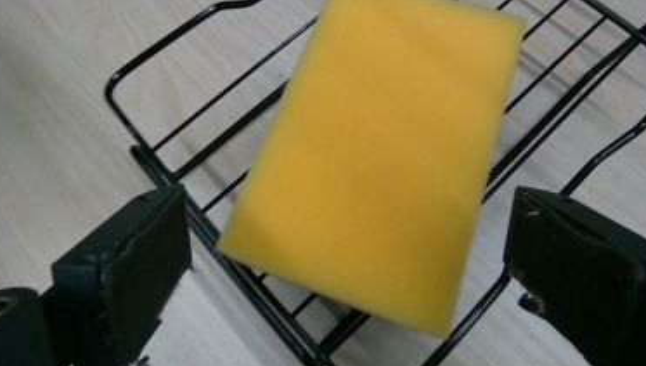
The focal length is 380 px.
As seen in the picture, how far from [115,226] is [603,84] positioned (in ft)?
0.74

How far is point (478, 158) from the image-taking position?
116mm

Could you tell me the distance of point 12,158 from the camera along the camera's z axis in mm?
190

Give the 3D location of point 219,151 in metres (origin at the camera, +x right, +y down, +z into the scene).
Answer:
(-0.052, -0.016, 0.187)

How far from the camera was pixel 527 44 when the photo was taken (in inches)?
7.93

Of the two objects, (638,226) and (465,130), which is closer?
(465,130)

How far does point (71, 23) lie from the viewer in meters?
0.22

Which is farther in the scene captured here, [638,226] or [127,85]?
[127,85]

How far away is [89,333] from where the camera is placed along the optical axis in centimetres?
6.1

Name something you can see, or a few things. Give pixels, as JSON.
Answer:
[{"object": "black wire rack", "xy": [163, 156]}, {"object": "yellow sponge", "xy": [374, 148]}]

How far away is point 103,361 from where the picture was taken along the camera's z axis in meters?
0.06

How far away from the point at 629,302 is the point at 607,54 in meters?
0.19

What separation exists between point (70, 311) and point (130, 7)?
214 millimetres

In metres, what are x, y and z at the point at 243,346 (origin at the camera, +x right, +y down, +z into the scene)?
(-0.034, 0.069, 0.159)

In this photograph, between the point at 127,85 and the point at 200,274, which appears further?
the point at 127,85

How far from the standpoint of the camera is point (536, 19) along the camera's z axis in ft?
0.68

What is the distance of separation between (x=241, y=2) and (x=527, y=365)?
0.23 m

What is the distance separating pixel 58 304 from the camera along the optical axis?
59 millimetres
